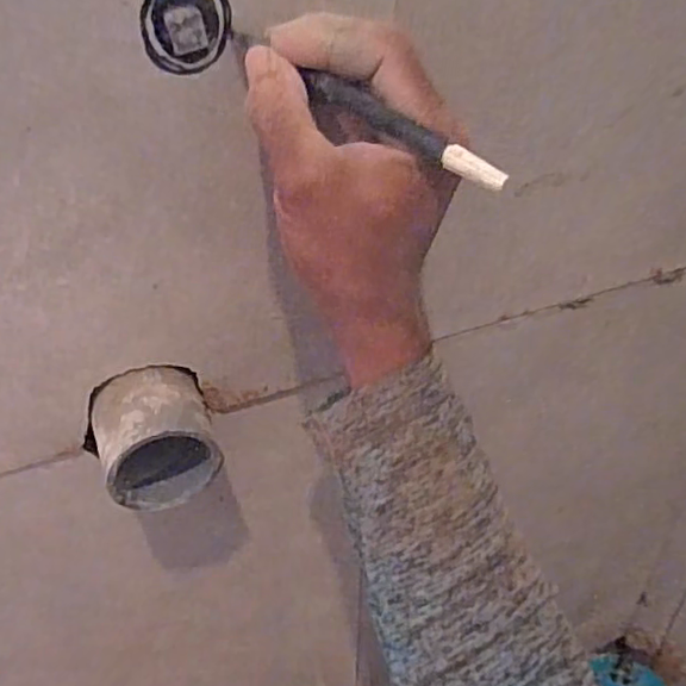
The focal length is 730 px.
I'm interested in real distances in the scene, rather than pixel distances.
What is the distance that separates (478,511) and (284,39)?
0.209 meters

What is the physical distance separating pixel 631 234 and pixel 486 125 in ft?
0.569

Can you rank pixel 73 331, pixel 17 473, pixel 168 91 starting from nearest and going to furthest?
1. pixel 168 91
2. pixel 73 331
3. pixel 17 473

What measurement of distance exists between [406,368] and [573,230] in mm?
216

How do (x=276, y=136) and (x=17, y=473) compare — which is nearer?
(x=276, y=136)

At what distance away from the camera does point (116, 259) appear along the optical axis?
33.0 centimetres

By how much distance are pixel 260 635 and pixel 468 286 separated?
0.317 metres

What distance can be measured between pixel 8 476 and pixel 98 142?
0.185 meters

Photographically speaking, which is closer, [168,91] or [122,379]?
[168,91]

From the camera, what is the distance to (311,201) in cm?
27.7

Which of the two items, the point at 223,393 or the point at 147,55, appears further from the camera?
the point at 223,393

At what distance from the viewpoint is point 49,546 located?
1.357ft

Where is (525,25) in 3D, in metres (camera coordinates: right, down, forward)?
(0.091, -0.159, 0.362)

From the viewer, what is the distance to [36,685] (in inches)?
18.84

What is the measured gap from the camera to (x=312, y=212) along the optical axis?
0.916 feet

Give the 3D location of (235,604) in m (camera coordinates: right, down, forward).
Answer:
(-0.078, 0.189, 0.524)

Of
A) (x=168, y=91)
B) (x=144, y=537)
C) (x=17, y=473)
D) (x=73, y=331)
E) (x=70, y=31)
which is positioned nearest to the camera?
(x=70, y=31)

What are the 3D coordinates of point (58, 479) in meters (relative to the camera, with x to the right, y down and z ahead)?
(-0.152, 0.073, 0.387)

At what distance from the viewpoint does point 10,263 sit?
1.018 ft

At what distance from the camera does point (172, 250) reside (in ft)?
1.116

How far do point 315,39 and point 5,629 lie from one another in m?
0.387

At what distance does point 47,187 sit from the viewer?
0.299m

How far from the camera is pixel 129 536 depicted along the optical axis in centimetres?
44.2
